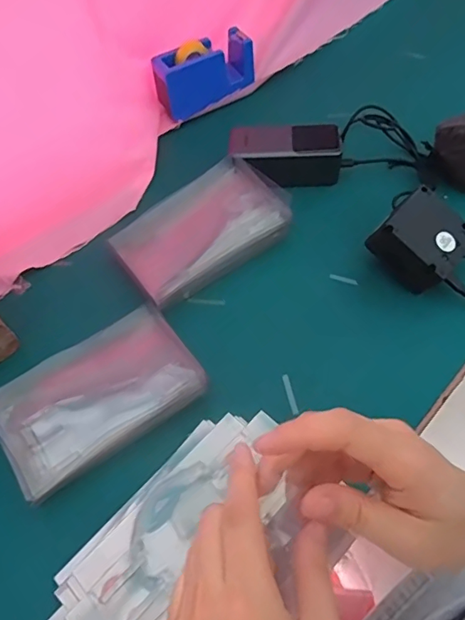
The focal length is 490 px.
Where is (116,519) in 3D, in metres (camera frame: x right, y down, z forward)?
(-0.094, 0.170, 0.395)

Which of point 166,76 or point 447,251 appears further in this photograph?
point 166,76

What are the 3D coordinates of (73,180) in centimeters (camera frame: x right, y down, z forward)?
(-18.7, -15.2, 57.0)

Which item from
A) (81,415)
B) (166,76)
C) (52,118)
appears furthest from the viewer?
(166,76)

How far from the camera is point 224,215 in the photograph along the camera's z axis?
551mm

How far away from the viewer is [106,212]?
0.577 metres

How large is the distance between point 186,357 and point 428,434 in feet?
2.621

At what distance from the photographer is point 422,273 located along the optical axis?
1.538 feet

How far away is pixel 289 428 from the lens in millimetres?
231

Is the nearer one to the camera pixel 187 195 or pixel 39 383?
pixel 39 383

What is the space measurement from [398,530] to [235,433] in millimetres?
201

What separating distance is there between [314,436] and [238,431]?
19.8 centimetres

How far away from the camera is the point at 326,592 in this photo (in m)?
0.225

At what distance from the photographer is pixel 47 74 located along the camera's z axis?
524 mm

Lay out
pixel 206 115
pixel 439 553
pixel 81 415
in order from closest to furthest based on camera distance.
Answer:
1. pixel 439 553
2. pixel 81 415
3. pixel 206 115

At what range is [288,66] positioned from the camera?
2.287 ft

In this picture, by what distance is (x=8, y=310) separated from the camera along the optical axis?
51.7cm

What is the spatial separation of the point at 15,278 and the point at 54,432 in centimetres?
19.7

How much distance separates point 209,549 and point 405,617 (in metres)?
0.366

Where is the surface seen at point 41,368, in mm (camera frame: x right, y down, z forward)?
(-175, 54, 444)

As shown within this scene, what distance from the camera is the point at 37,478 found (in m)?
0.399

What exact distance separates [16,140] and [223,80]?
0.918 feet

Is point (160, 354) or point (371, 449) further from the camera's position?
point (160, 354)
